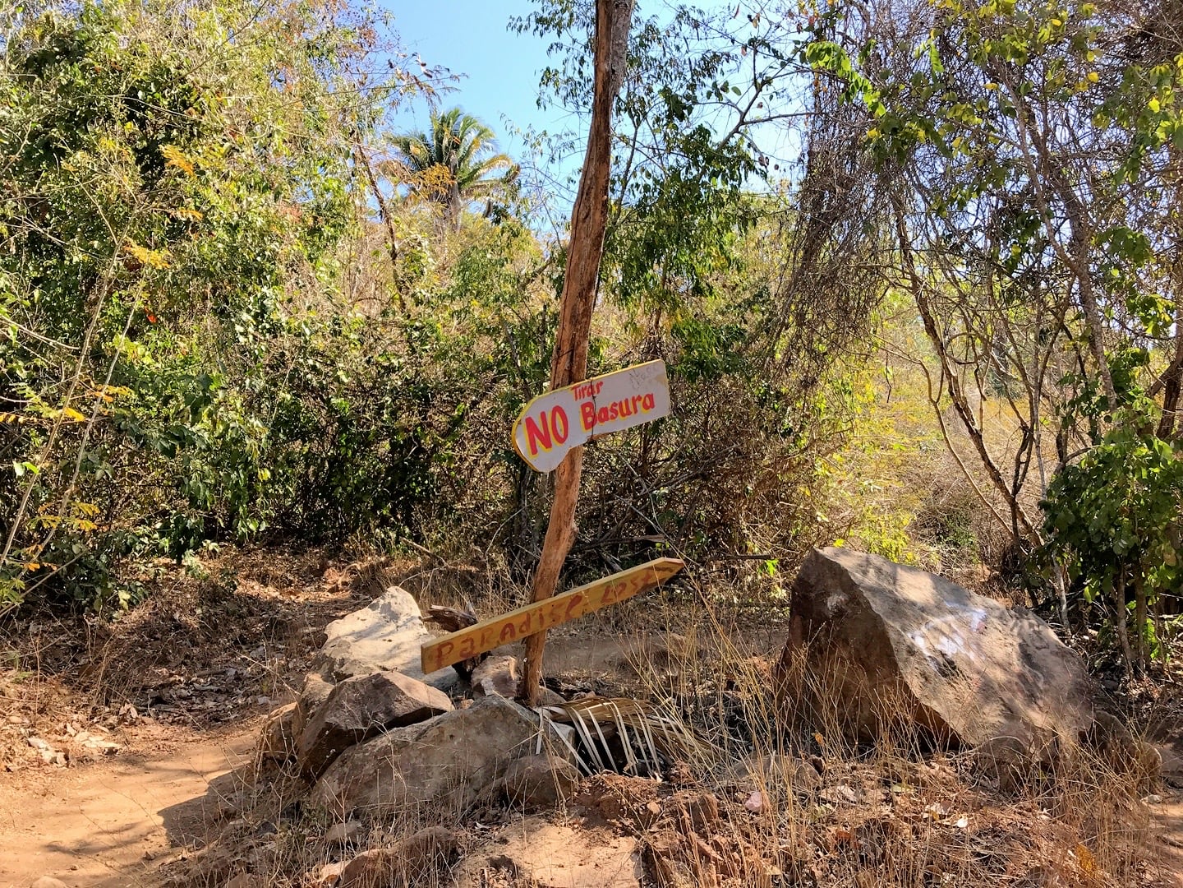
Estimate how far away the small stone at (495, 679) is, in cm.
409.8
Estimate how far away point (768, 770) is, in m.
3.04
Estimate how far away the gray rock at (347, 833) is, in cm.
290.8
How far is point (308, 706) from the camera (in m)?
3.72
